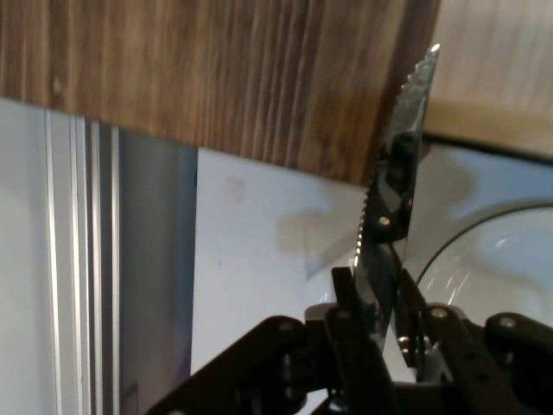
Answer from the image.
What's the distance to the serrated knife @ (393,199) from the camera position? Estimated at 0.160 meters.
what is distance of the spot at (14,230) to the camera I'd say 0.574 meters.
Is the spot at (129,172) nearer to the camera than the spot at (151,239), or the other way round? The closer one is the spot at (129,172).
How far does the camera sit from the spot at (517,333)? Looks like 0.132 meters.
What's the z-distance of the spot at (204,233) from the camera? Estimated at 0.468 meters.
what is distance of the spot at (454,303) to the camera I'd say 0.385 meters.
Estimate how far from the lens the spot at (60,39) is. Roughly 0.318 meters.
